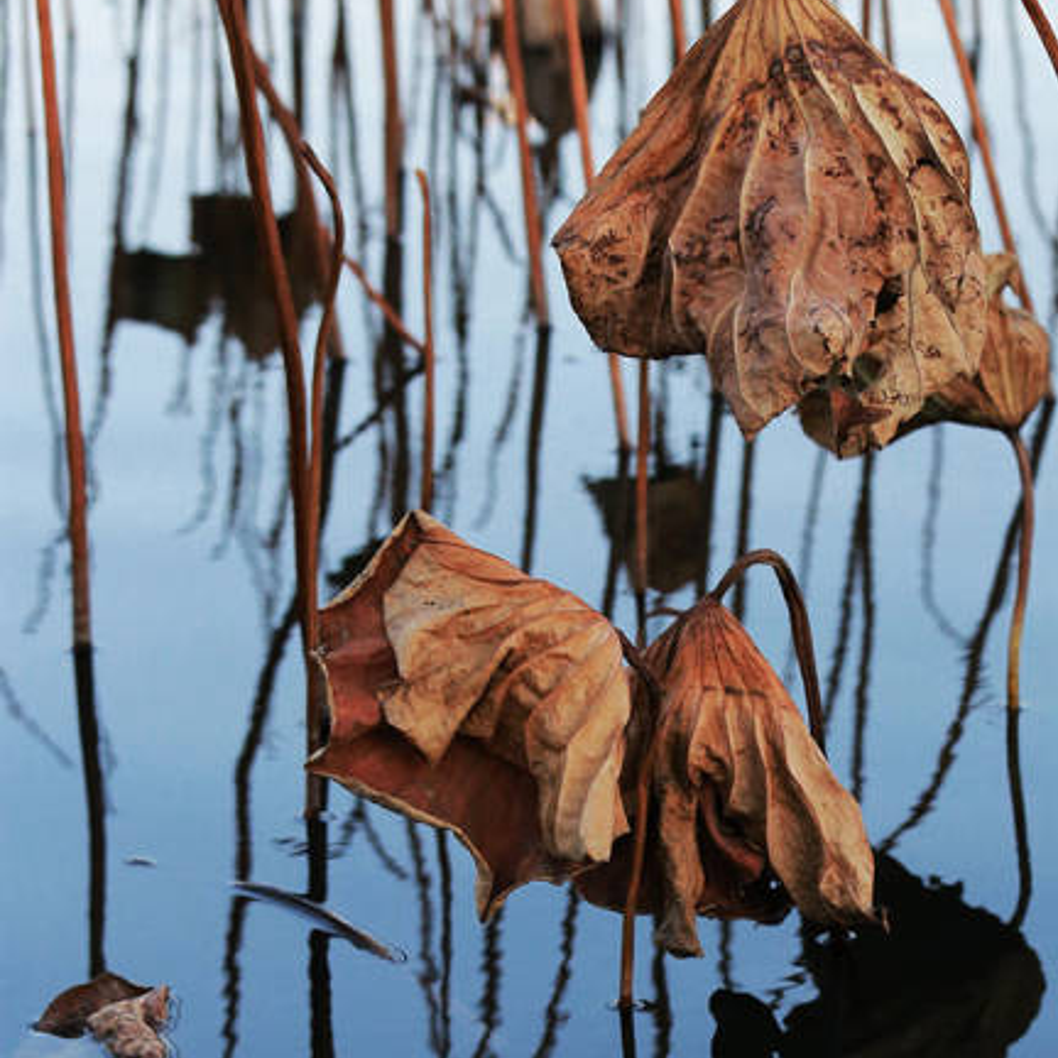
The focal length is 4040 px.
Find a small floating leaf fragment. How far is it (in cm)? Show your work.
Position in the image: (319, 917)
Endpoints: (233, 882), (407, 958)
Apparent size = √((407 − 233)² + (958 − 882)²) = 190 px
Actual size ≈ 8.0 cm
Depth = focal length × actual size / apparent size = 4040 × 8.0 / 190 = 170.1 cm
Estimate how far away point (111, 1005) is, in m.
1.589
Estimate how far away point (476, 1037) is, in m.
1.605
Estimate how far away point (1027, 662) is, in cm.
204.0
